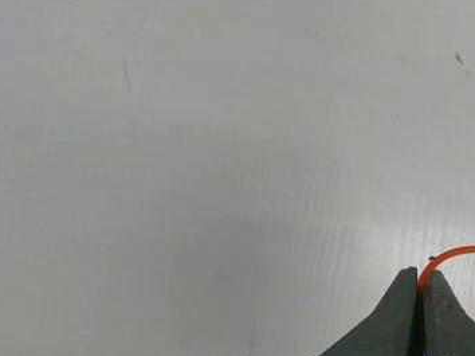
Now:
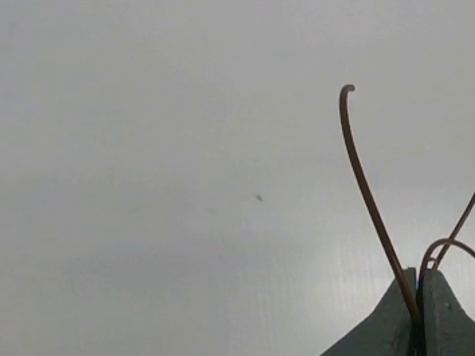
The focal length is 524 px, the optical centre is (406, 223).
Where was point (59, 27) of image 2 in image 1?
out of view
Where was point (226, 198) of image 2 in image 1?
[419, 48]
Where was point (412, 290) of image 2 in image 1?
on the gripper
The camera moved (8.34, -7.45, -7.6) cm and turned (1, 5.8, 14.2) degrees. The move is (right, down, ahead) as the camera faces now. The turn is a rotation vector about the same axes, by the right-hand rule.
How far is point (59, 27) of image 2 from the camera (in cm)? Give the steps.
In image 1: out of view, so can't triangulate
Depth: about 37.0 cm
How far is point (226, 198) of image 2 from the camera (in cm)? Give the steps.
In image 1: (419, 48)
Lens distortion: small
Without the rotation = (419, 48) rotated by (-1, -5.8, -14.2) degrees = (324, 66)
Parallax in y = 66 - 198 = -132 px
Pixels from centre = 66 - 223 = -157 px
Depth = (focal length * move down - pixels from centre * move ahead) / parallax = (524 * (-7.45) - (-157) * (-7.6)) / (-132) = (-3903.8 - 1193.2) / (-132) = -5097 / (-132) = 38.6 cm
